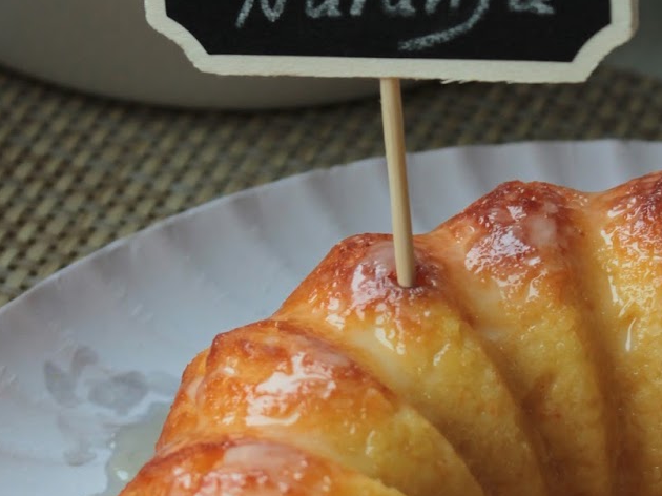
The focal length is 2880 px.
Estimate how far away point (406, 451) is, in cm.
43.9
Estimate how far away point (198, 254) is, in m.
0.54
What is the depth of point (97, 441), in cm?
51.3
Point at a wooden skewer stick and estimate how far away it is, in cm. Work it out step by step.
Pixel: (398, 180)
Endpoints: (390, 79), (407, 287)
Size in pixels = sqrt((407 - 390)**2 + (287 - 79)**2) = 209 px
Actual size ~ 3.2 cm
Depth = focal length * actual size / size in pixels = 2880 * 3.2 / 209 = 44.1 cm
